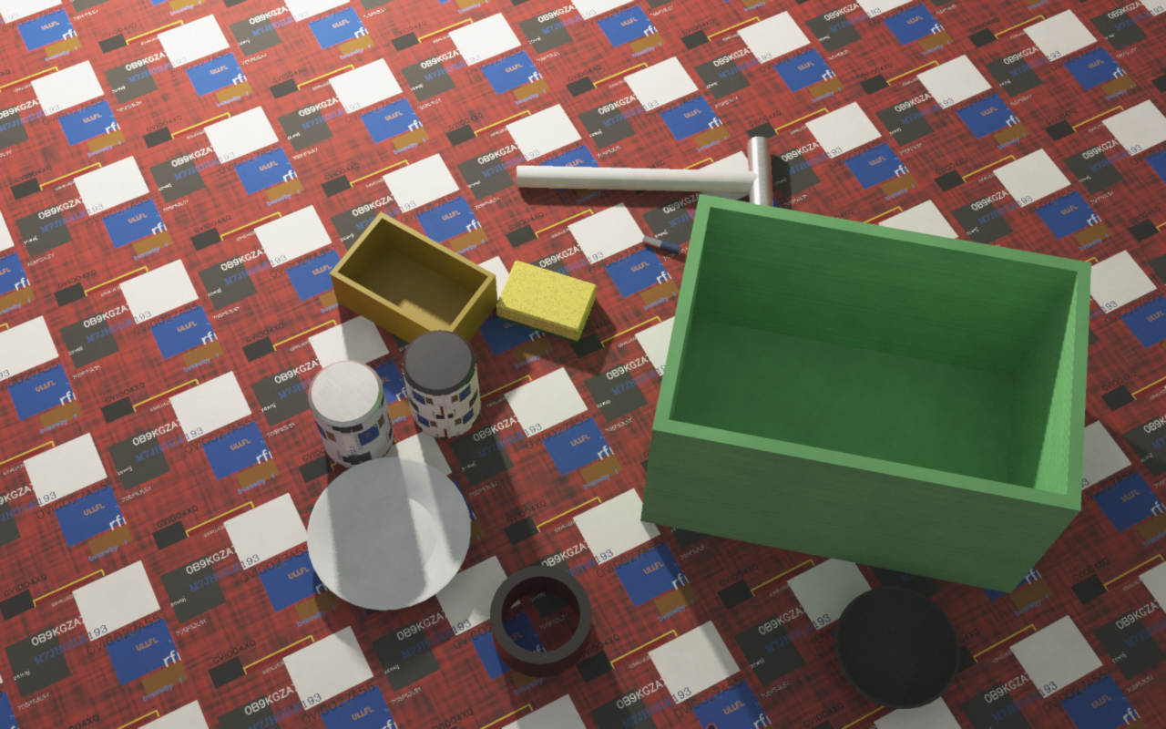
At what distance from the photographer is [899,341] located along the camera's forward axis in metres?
1.543

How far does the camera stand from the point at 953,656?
1.387 meters

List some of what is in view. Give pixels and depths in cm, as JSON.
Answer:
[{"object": "plate", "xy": [388, 533], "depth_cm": 146.3}, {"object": "bowl", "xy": [896, 647], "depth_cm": 141.4}]

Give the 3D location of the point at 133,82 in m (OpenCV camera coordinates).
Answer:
(-0.543, -0.341, 1.734)

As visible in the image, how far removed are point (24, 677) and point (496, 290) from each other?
24.24 inches

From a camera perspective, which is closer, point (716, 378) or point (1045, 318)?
point (1045, 318)

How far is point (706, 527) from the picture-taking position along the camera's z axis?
4.776 feet

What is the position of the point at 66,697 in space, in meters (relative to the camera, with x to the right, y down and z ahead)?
(-0.498, 0.321, 1.384)

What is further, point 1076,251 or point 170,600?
point 1076,251

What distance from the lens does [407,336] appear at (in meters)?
1.559

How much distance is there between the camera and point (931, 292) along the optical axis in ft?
4.755

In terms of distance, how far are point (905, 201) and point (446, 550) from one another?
67.3 centimetres

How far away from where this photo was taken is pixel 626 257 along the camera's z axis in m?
1.627

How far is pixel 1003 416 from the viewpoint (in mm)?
1535

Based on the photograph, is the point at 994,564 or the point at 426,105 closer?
the point at 994,564

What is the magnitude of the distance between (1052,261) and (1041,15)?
563mm

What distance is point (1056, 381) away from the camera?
4.496 feet

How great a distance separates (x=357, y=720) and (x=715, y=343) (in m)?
0.549
